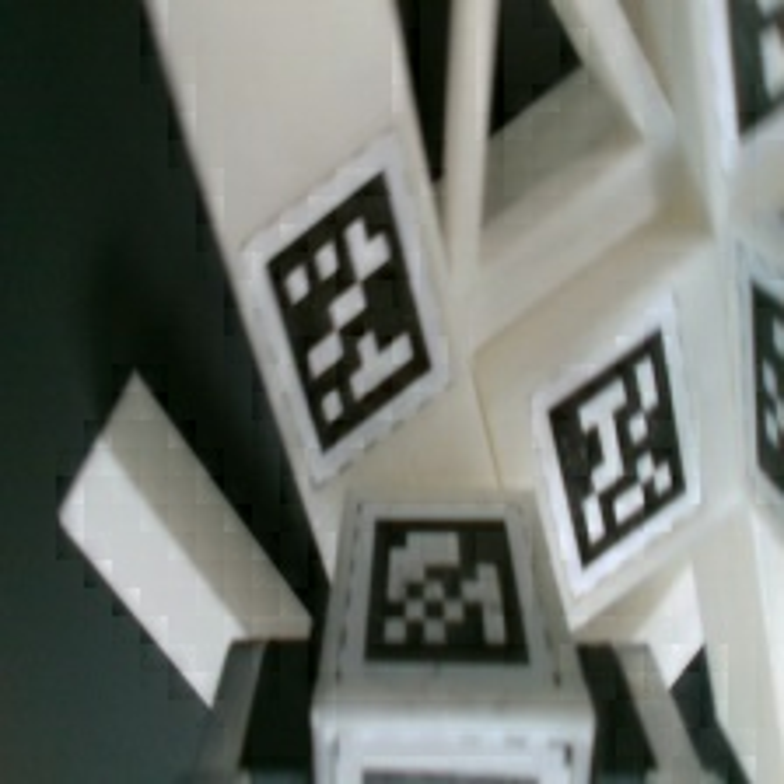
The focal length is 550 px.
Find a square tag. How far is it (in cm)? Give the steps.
Position in the image: (348, 299)
Endpoints: (261, 328), (429, 292)
Apparent size = sqrt((429 - 261)**2 + (328 - 292)**2) = 172 px
Physical size ~ 2.5 cm
Depth = focal length * physical size / apparent size = 550 * 2.5 / 172 = 8.0 cm
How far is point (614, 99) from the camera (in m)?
0.09
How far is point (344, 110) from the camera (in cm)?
7.7
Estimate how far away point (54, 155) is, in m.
0.17
